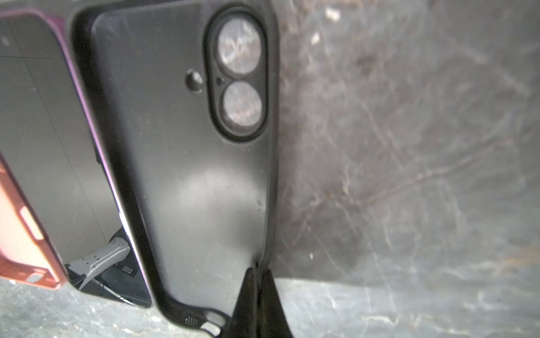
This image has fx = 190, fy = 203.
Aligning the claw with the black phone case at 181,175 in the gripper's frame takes 3 centimetres to the left and 5 centimetres up.
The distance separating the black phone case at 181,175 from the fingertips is 6 centimetres.
